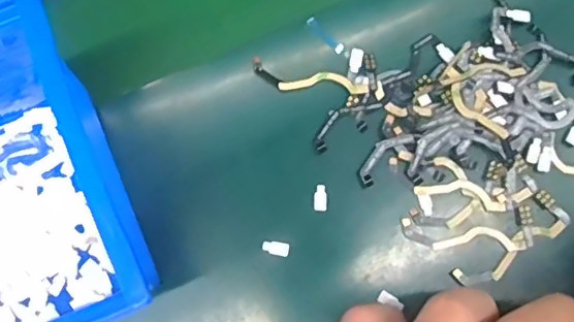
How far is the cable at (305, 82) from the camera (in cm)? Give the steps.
Edge pixels: (253, 67), (368, 92)
Physical size: about 5.0 cm
Apparent size = sqrt((368 - 253)^2 + (92 - 67)^2) = 118 px
Focal length: about 610 px
Distance from the camera = focal length * physical size / apparent size = 610 * 5.0 / 118 = 25.8 cm
